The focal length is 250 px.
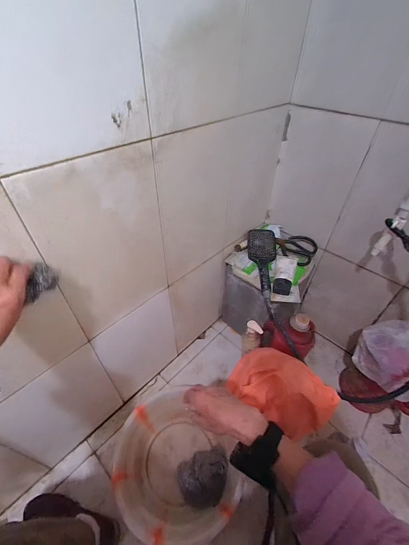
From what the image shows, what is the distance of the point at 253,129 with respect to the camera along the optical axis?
639 mm

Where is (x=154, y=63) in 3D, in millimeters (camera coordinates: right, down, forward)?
(-78, -330, 400)

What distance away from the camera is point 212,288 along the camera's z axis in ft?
3.051

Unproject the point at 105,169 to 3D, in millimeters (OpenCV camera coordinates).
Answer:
(-167, -174, 427)

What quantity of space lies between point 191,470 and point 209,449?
0.080 meters

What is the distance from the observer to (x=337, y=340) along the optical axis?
102.9 centimetres

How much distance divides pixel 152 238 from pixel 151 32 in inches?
13.92

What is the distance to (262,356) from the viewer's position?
66.0cm

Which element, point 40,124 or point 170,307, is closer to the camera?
point 40,124

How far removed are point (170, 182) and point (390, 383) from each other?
746mm

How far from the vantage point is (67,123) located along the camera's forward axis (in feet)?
1.156

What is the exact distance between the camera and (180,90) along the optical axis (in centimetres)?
45.1

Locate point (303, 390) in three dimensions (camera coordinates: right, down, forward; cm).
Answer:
(21.2, 25.4, 54.5)

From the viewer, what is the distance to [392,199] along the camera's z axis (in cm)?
66.4

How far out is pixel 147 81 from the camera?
406mm

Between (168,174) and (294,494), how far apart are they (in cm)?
57.1

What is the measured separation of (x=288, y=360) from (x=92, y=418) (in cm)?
60.1

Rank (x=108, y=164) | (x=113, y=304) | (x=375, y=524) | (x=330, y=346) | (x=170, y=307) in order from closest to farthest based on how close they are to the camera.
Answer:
(x=375, y=524)
(x=108, y=164)
(x=113, y=304)
(x=170, y=307)
(x=330, y=346)

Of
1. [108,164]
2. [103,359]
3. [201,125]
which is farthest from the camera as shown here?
[103,359]

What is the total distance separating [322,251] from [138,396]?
31.44 inches

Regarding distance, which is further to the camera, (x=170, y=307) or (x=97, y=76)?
(x=170, y=307)

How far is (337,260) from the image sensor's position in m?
0.866

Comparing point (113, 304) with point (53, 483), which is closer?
point (113, 304)
